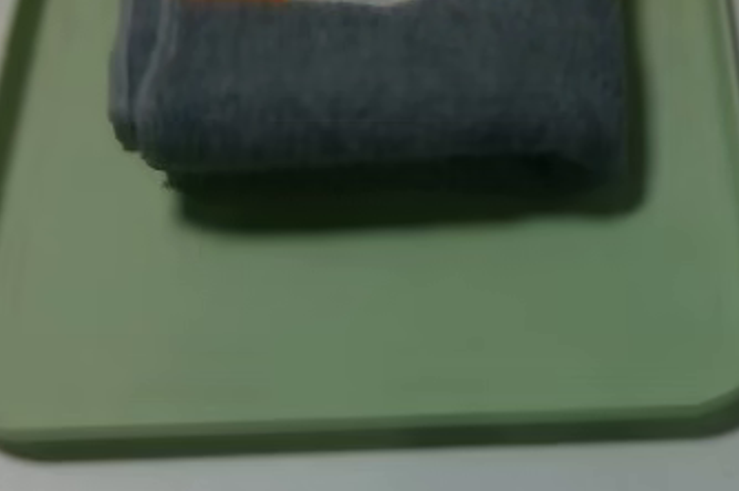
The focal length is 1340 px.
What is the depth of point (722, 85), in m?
0.493
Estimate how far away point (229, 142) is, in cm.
43.1
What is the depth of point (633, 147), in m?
0.477
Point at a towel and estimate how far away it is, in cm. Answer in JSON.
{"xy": [290, 40], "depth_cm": 44.9}
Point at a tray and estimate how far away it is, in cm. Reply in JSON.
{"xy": [127, 317], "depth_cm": 44.1}
